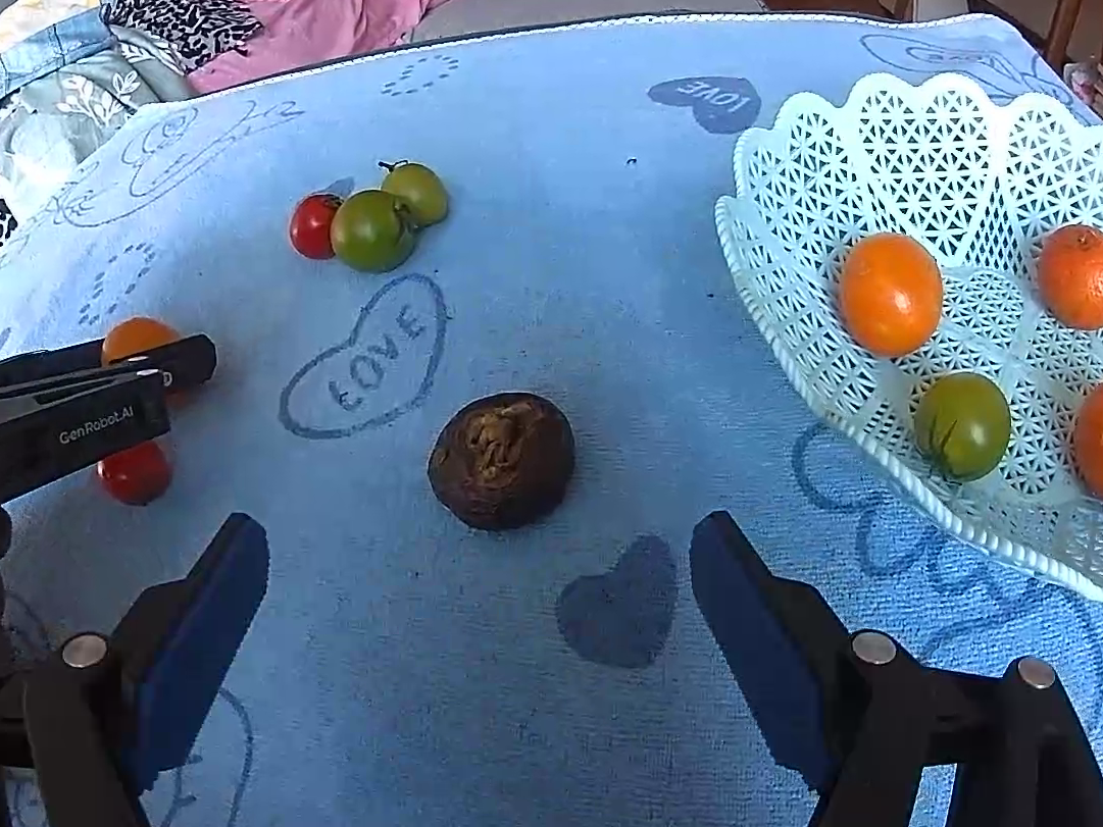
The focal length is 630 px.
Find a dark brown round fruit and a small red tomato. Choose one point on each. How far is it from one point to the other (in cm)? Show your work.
Dark brown round fruit: pixel (500, 463), depth ≈ 16.2 cm
Small red tomato: pixel (137, 472), depth ≈ 19.6 cm
Gap across the image ≈ 12.6 cm
Depth gap = 19.6 − 16.2 = 3.4 cm
Total distance = √(gap across the image² + depth gap²) = √(12.6² + 3.4²) = 13.1 cm
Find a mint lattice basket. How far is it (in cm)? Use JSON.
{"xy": [976, 177], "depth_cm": 18.3}
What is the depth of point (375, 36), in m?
1.601
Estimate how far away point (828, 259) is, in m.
0.186
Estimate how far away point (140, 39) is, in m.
0.972
